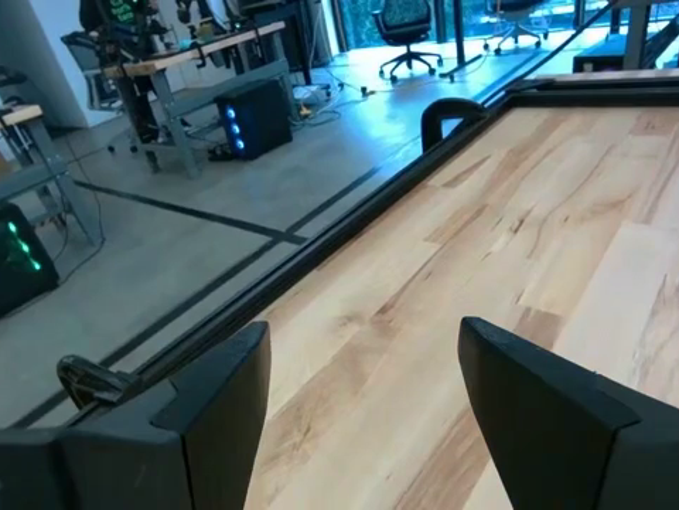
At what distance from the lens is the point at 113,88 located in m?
3.75

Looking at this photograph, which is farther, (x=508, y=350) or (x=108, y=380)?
(x=108, y=380)

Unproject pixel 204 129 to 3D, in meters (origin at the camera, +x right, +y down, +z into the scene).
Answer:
(-1.060, -0.978, 3.544)

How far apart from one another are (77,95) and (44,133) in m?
3.08

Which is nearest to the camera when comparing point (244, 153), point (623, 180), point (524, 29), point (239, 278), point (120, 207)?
point (623, 180)

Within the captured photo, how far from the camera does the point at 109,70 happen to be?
3307mm

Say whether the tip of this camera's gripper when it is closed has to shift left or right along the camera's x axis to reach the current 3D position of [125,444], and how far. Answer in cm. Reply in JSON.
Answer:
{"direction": "left", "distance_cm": 2.6}

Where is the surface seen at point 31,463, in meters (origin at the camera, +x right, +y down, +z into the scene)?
(-0.024, 0.016, 0.034)

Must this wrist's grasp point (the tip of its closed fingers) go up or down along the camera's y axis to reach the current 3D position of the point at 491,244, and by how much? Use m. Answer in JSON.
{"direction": "up", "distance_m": 0.030}

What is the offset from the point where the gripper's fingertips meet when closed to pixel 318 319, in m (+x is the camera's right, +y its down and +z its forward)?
(-0.023, 0.034, 0.279)

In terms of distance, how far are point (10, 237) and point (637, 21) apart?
9.256 feet

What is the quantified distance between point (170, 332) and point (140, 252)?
34.33 inches

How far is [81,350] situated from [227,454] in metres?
2.10

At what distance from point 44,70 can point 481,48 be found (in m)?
4.72

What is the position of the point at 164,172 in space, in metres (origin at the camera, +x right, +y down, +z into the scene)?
(-1.411, -0.666, 3.635)

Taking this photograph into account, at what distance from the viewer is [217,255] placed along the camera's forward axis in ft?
7.52

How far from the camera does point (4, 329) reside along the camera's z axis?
212.3 cm

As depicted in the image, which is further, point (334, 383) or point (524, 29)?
point (524, 29)

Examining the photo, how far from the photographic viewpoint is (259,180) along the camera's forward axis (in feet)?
9.97

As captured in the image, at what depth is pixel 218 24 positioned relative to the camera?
3388 mm

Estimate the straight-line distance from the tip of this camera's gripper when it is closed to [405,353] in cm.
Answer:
23.8

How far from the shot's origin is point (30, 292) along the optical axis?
7.468 ft

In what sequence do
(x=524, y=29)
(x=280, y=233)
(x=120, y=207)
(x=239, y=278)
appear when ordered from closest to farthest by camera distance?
(x=239, y=278)
(x=280, y=233)
(x=120, y=207)
(x=524, y=29)

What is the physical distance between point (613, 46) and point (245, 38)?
2294mm

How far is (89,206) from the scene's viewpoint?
3301 millimetres

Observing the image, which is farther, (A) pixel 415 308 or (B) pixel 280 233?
(B) pixel 280 233

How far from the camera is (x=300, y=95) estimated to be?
4.14 meters
